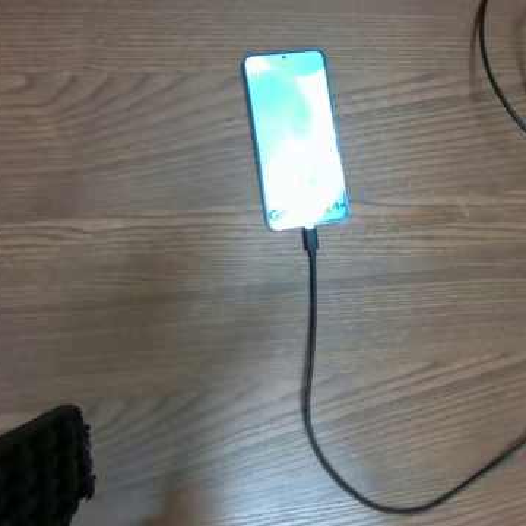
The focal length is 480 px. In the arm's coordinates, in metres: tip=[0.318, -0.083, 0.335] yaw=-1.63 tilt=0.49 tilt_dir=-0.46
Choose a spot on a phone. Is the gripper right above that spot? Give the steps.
Phone: pixel (306, 199)
Spot straight below the gripper: (238, 297)
Error right in the image ≈ 0.060 m
Error up in the image ≈ 0.090 m
Image right, in the arm's axes = (cos(yaw), sin(yaw)) = (cos(-1.63), sin(-1.63)) = (-0.059, -0.998)
Image up, in the arm's axes = (-sin(yaw), cos(yaw)) = (0.998, -0.059)
Move = error right × image right + error up × image up = 0.060 × (-0.059, -0.998) + 0.090 × (0.998, -0.059) = (0.086, -0.065) m
New position = tip + move = (0.318, -0.083) + (0.086, -0.065) = (0.404, -0.148) m
Length of the move = √(0.086² + (-0.065)²) = 0.108 m
Lined up (within 0.02 m)? 0.108 ≥ 0.02, so no
